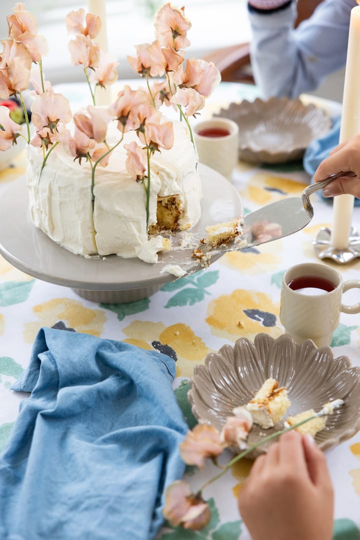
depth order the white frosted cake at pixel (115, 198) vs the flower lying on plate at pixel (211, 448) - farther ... the white frosted cake
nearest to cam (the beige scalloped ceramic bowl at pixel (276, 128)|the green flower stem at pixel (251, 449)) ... the green flower stem
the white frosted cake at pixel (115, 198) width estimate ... 0.18m
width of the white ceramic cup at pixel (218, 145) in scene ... 0.06m
